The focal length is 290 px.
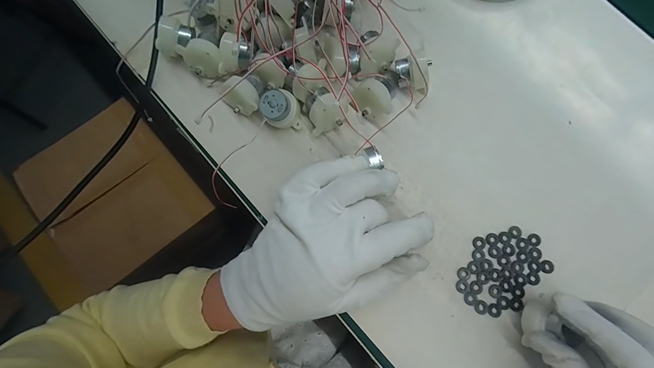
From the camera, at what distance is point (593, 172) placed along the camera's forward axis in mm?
259

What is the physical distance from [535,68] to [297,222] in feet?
0.860

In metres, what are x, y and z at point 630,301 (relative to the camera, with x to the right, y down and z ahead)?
(0.248, 0.095, 0.237)

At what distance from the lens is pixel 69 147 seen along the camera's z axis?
0.532 meters

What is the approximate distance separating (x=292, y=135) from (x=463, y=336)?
21.9 centimetres

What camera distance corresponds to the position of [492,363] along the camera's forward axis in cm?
23.2

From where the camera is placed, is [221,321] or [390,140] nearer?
[221,321]

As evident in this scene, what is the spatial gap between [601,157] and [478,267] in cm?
15.4

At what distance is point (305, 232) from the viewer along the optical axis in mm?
200

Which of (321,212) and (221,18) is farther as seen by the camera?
(221,18)

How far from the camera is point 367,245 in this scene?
0.195m

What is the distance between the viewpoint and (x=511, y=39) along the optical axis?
276mm

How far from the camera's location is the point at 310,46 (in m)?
0.259

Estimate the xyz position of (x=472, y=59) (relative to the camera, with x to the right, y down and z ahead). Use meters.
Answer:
(0.138, -0.118, 0.275)

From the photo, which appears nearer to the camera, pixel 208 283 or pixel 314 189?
pixel 314 189

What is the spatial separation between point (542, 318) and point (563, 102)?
191 millimetres

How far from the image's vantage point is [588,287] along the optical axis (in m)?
0.239

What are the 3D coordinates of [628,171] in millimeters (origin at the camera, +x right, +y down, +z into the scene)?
(268, -11, 258)

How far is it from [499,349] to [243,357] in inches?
8.58

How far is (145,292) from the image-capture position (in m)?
0.272

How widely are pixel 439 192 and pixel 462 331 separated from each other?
0.373ft
